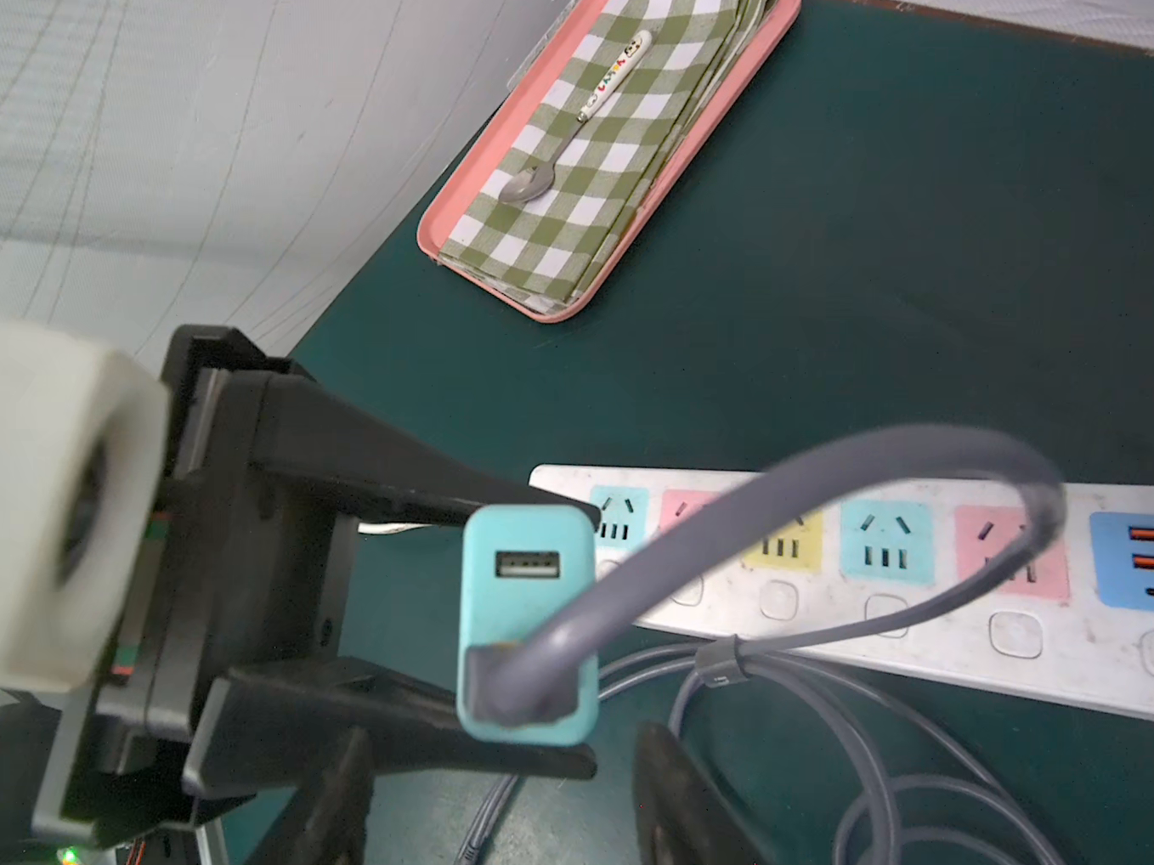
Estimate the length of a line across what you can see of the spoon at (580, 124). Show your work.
Real size ≈ 16.9 cm
Opposite edges: (512, 204), (646, 50)
Size in the image = √((646 - 512)² + (204 - 50)²) = 204 px
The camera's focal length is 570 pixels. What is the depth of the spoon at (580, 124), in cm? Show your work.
Distance from the camera = focal length · real size / size in the image = 570 · 16.9 / 204 = 47.2 cm
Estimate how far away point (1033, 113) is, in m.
0.329
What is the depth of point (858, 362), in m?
0.322
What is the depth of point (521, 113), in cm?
53.8
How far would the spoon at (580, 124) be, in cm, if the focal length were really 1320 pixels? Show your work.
Distance from the camera = focal length · real size / size in the image = 1320 · 16.9 / 204 = 109.4 cm
